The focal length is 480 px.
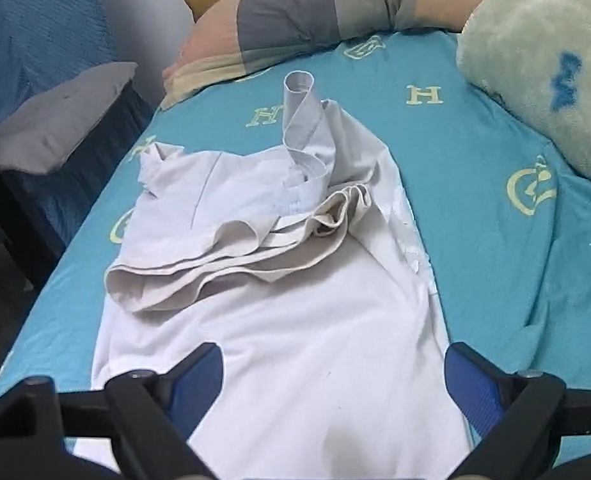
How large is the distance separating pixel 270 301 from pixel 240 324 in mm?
25

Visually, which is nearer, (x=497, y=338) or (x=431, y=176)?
(x=497, y=338)

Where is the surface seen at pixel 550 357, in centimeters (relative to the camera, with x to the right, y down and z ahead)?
(14.1, 6.6, 23.2)

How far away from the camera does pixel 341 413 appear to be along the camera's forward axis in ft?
0.765

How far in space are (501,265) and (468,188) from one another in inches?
3.64

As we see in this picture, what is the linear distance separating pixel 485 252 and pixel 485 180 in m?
0.088

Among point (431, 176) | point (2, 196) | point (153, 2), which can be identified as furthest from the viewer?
point (153, 2)

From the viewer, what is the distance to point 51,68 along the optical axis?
3.498 feet

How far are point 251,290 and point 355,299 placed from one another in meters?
0.073

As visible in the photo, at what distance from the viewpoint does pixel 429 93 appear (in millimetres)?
500

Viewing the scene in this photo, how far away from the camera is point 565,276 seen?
27.3 cm

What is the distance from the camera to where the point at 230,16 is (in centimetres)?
68.9

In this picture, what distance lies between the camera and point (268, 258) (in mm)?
311

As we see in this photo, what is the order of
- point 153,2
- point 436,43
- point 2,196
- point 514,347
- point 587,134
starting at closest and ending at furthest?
point 514,347
point 587,134
point 436,43
point 2,196
point 153,2

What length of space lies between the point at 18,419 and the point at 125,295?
0.252 meters

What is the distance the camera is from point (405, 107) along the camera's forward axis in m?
0.487

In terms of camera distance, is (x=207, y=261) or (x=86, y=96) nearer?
(x=207, y=261)

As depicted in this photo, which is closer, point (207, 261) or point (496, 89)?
point (207, 261)

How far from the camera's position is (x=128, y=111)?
104.0cm

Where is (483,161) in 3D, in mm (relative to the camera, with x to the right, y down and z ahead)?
(164, -69, 390)

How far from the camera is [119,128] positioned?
1.015m

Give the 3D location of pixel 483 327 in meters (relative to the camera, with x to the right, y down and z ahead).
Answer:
(0.109, 0.051, 0.260)

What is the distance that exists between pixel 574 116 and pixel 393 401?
0.265 metres
